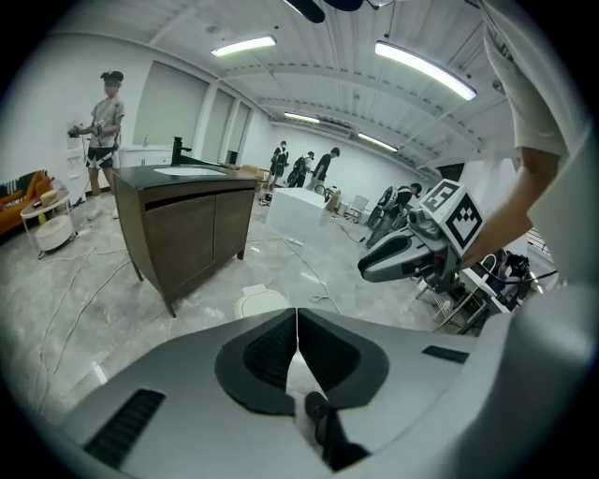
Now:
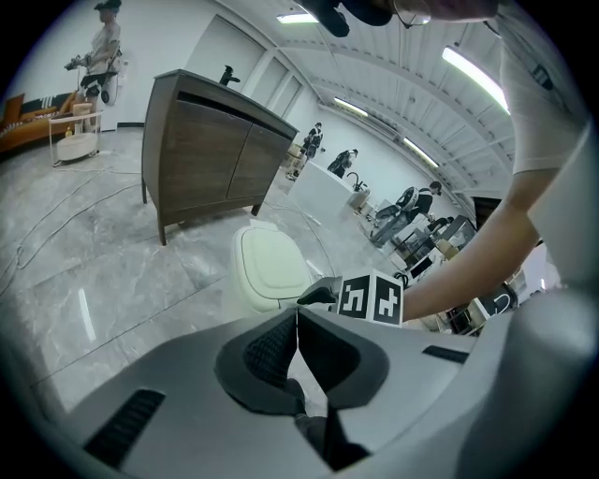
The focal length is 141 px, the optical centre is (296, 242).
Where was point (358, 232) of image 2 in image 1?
[341, 235]
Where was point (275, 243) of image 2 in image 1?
[268, 304]
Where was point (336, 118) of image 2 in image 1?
[291, 131]
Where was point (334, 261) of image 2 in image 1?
[324, 278]
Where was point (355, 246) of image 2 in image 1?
[341, 252]
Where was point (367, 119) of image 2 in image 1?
[319, 125]
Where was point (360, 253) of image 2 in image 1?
[348, 257]
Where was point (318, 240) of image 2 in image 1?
[305, 262]
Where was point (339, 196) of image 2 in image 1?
[312, 215]
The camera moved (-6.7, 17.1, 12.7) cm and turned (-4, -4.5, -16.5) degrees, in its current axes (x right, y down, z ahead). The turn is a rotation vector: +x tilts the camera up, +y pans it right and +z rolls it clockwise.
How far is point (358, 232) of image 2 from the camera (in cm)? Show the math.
In image 1: (341, 235)
Lens distortion: small
With the camera's turn undone = (341, 235) rotated by (4, 4.5, 16.5) degrees = (355, 240)
Parallax in y = 240 - 232 = 8 px, too small to triangulate
Depth ≈ 268.1 cm
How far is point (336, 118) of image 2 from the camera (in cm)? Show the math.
In image 1: (291, 131)
Lens distortion: too large to triangulate
Depth ≈ 407.5 cm
